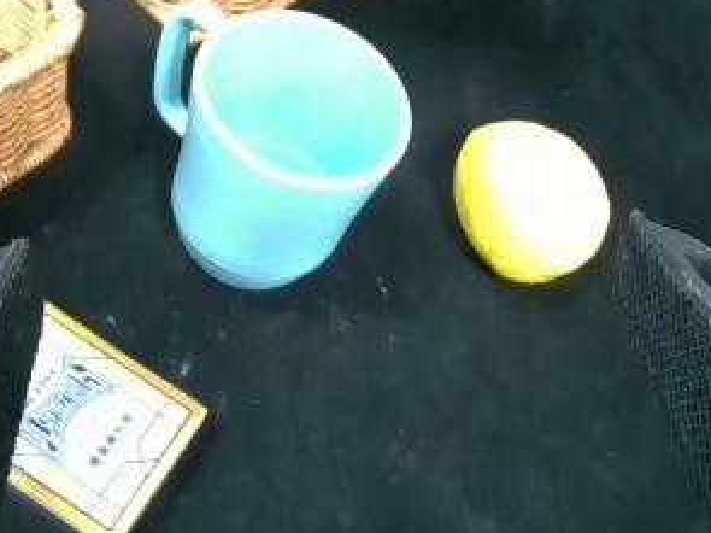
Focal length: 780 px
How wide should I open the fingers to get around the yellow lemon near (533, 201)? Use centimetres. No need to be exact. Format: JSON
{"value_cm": 7}

